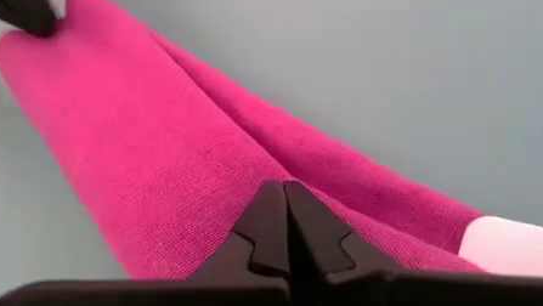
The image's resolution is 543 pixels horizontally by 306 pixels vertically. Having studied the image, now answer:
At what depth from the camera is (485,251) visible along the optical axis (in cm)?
12.5

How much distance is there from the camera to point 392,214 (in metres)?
0.134

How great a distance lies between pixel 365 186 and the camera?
0.138 meters

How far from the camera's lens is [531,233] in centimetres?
12.2

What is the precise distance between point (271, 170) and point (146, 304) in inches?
4.30

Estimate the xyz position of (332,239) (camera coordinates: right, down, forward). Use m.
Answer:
(0.011, 0.015, 0.073)

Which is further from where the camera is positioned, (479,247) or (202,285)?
(479,247)

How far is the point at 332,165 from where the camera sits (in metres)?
0.142

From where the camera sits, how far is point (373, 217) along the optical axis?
135 millimetres

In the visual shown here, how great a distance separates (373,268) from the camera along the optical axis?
0.063 m

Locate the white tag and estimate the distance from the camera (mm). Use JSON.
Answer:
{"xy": [532, 247], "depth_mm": 122}

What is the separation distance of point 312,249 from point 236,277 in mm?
17

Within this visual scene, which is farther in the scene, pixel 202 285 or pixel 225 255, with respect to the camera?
pixel 225 255

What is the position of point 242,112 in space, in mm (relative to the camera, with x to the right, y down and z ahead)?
(-12, -16, 157)

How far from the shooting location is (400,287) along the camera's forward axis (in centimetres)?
4.2

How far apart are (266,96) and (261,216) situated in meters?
0.086
